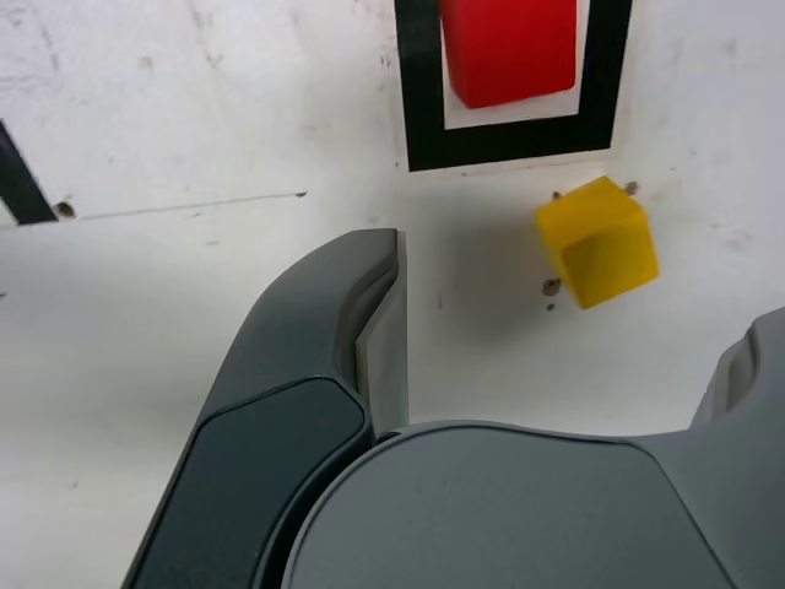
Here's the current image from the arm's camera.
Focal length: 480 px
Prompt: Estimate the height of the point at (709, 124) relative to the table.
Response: 0.0 in

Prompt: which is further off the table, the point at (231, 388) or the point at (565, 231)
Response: The point at (231, 388)

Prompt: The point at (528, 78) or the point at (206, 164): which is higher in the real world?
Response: The point at (528, 78)

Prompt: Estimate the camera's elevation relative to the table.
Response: 8.7 in

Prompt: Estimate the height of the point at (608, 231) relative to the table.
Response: 1.8 in

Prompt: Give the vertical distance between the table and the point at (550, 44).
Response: 1.6 in

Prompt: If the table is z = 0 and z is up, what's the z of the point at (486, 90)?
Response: 1.6 in

